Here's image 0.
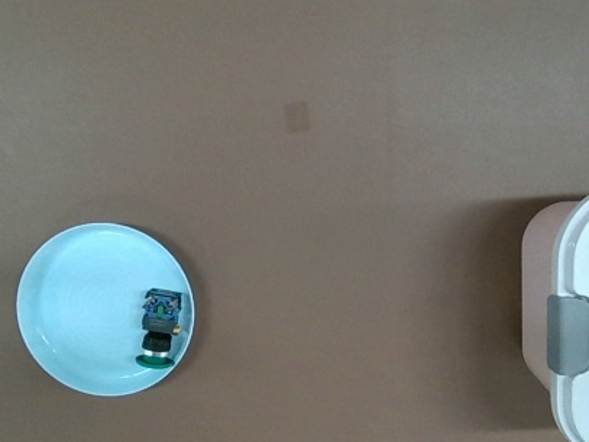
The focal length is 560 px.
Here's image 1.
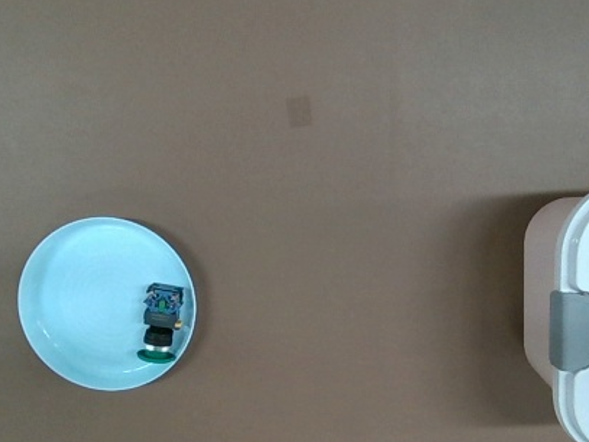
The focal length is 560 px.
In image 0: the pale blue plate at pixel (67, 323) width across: 186mm.
